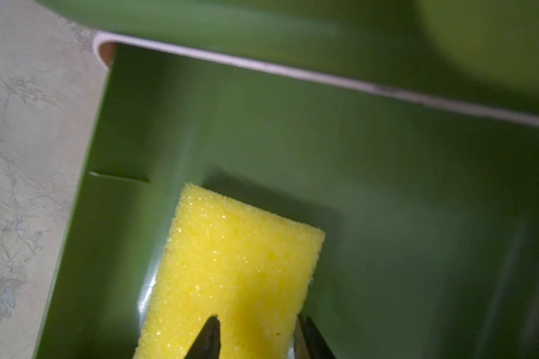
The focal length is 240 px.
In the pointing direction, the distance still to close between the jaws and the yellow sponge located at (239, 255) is 1.0 inches.
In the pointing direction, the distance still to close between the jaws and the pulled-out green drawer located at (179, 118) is 2.8 inches.
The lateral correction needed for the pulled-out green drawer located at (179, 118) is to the left.
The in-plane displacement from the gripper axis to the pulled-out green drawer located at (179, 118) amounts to 1.7 inches left and 2.6 inches up.
